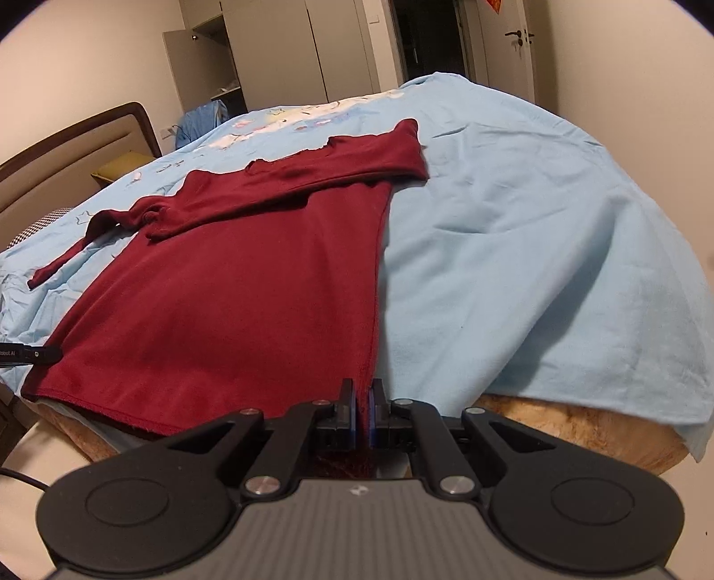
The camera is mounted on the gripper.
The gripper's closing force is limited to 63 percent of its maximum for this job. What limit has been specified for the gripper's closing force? The closing force is limited to 63 percent of its maximum.
Work out how far the point at (232, 63) is from the camera's viewpoint. Answer in a sentence. The distance between the lens and the point at (232, 63) is 283 centimeters.
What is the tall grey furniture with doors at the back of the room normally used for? It is normally used for storing clothes and other household belongings.
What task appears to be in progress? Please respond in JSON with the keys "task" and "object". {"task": "handling or folding a garment on a bed", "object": "dark red garment"}
Using depth, how far is the point at (408, 34) from the sheet at (535, 250)? Answer in a sentence. Going straight from the point at (408, 34) to the sheet at (535, 250) covers 444 centimeters.
The point at (149, 183) is how far from the camera? Answer in a sentence. The image puts the point at (149, 183) at a depth of 90 centimeters.
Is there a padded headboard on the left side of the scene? Yes, a padded headboard is visible on the left side.
How far is the sheet at (535, 250) from where the picture was taken? Answer in a sentence. Measured from the camera, the sheet at (535, 250) is 20 centimeters away.
